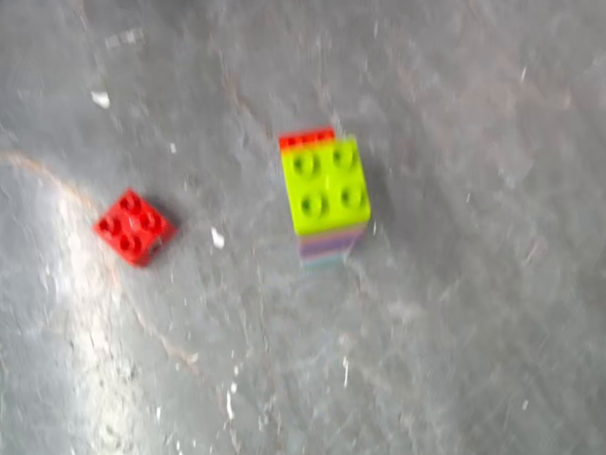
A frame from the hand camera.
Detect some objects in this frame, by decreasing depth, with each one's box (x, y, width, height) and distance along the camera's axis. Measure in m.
- red toy block: [95, 188, 82, 79], 0.253 m
- green toy block: [282, 137, 89, 100], 0.173 m

